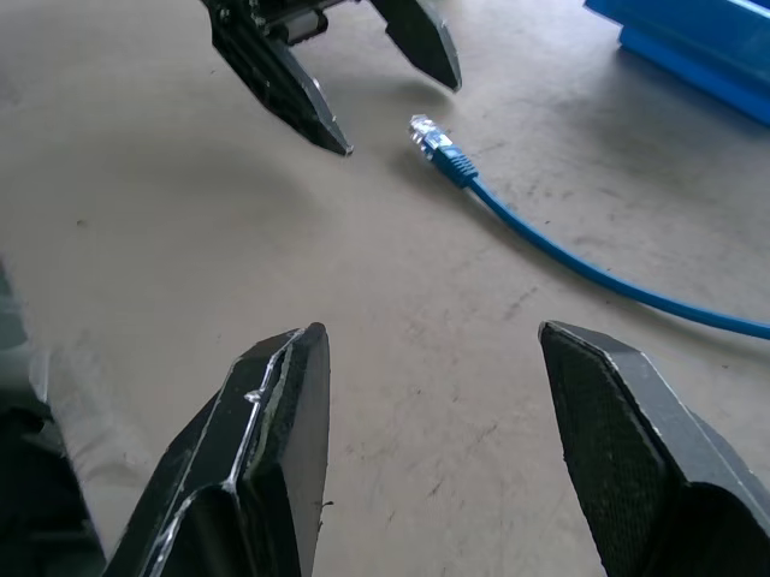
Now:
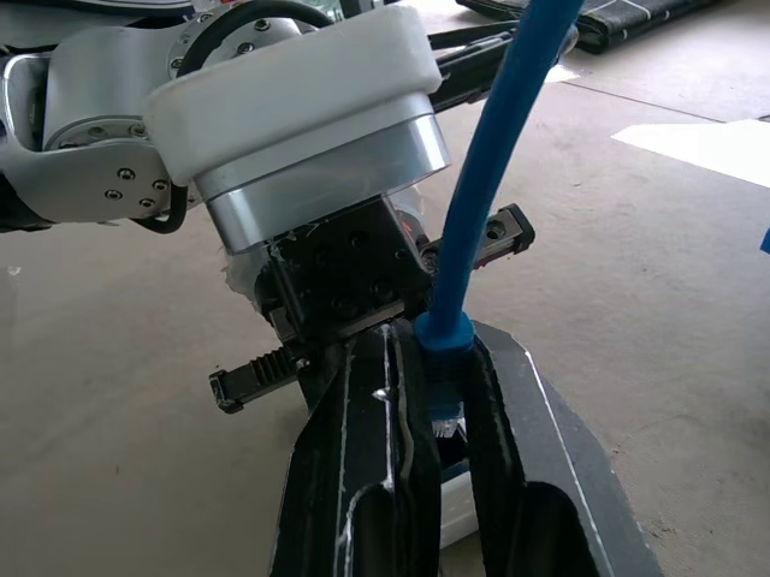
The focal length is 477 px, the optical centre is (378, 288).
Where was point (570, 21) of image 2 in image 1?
out of view
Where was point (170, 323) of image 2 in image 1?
[155, 51]
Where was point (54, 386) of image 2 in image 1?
[60, 85]
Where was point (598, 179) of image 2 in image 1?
out of view
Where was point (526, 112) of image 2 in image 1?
out of view
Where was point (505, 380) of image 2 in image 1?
on the gripper
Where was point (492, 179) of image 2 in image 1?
on the gripper
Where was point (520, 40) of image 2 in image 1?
out of view
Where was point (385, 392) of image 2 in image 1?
on the gripper
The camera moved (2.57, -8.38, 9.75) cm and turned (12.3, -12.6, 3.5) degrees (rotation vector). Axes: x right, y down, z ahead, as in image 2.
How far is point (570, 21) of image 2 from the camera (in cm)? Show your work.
In image 1: out of view, so can't triangulate
Estimated depth ≈ 5.5 cm
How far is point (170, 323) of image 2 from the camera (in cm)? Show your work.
In image 1: (155, 51)
Lens distortion: small
Without the rotation = (155, 51) rotated by (-12.3, 12.6, -3.5) degrees = (275, 189)
Disparity in y = 189 - 323 = -134 px
Pixels from centre = 189 - 288 = -99 px
Depth = (focal length × move down - pixels from centre × move ahead) / disparity = (477 × (-8.38) - (-99) × 9.75) / (-134) = (-3997.26 - (-965.25)) / (-134) = -3032.01 / (-134) = 22.6 cm
